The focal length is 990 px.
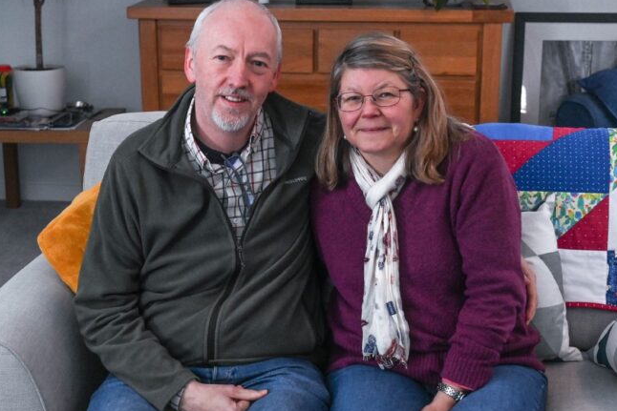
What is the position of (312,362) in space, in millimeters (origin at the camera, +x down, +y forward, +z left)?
(297, 1870, -8)

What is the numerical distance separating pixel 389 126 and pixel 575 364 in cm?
63

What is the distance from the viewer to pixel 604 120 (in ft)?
12.4

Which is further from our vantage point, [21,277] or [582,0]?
[582,0]

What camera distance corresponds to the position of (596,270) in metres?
2.05

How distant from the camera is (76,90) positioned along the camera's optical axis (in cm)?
456

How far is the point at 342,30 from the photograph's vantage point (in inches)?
152

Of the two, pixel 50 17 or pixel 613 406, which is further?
pixel 50 17

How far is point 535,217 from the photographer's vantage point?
6.55 feet

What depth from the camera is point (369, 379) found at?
1.77 metres

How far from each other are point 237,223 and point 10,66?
109 inches

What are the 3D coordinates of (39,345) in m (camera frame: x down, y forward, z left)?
(0.24, 1.72, 0.47)

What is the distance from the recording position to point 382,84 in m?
1.77

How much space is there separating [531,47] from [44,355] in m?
3.11

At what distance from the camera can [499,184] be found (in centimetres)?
176

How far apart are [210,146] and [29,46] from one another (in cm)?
290

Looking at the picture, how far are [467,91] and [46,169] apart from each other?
79.3 inches

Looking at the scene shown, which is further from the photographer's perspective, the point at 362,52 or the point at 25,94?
the point at 25,94

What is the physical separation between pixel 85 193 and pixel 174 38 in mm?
1989

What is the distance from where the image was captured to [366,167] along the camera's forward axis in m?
1.83

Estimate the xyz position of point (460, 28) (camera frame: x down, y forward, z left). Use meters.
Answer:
(-0.68, 3.81, -0.58)
